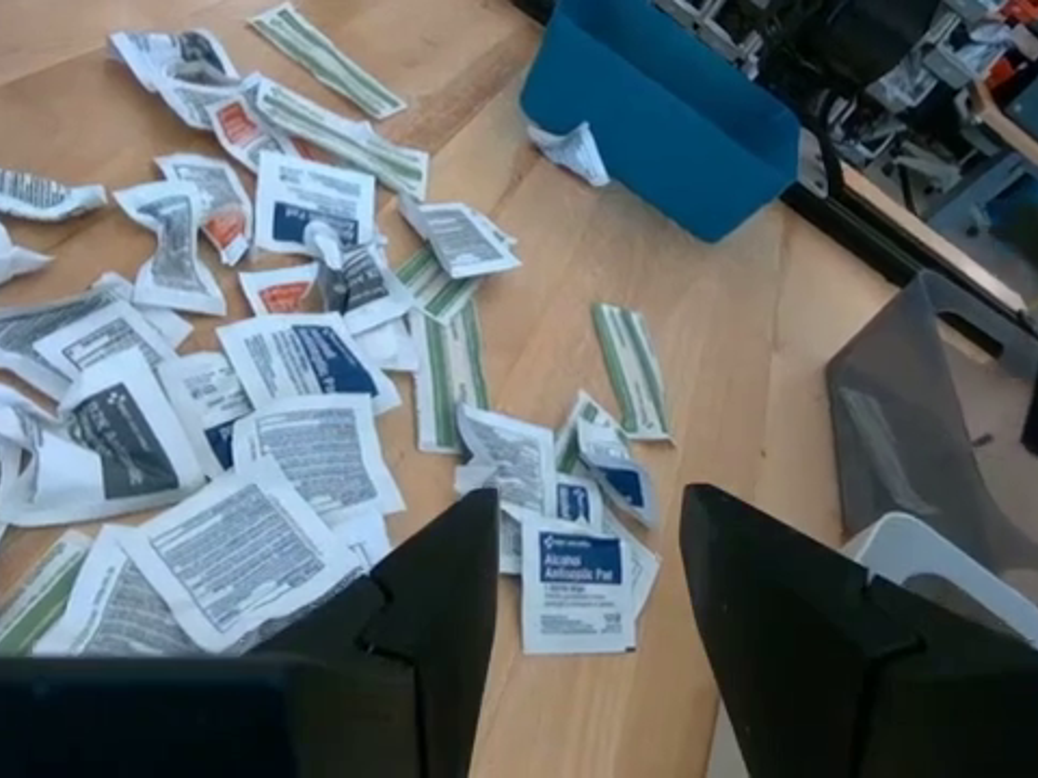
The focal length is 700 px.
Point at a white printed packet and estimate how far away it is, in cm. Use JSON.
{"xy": [115, 465], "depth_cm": 20.7}
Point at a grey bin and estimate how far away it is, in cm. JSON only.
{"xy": [928, 398], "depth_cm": 35.5}
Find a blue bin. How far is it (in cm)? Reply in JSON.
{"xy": [697, 132], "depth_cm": 43.0}
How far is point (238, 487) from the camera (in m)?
0.221
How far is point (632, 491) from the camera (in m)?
0.292
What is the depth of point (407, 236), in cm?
33.6
